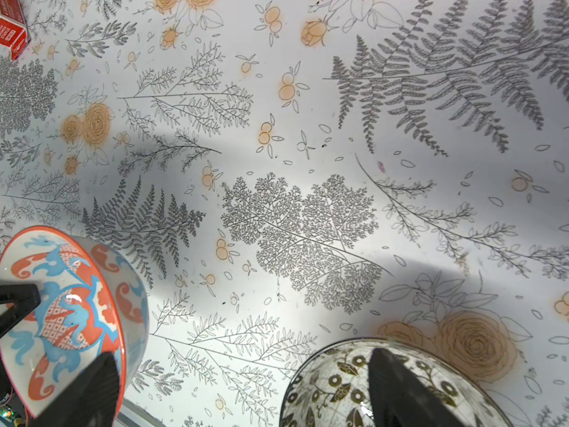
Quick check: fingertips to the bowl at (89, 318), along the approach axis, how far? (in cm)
Along the gripper's pointing direction, the bowl at (89, 318) lies ahead of the fingertips by 10.2 centimetres.

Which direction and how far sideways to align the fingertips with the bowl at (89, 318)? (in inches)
In the left-right direction, the bowl at (89, 318) is displaced from the claw by 4.4 inches left.

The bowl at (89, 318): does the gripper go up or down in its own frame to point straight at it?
In the end effector's frame, the vertical direction toward the bowl at (89, 318) is down.

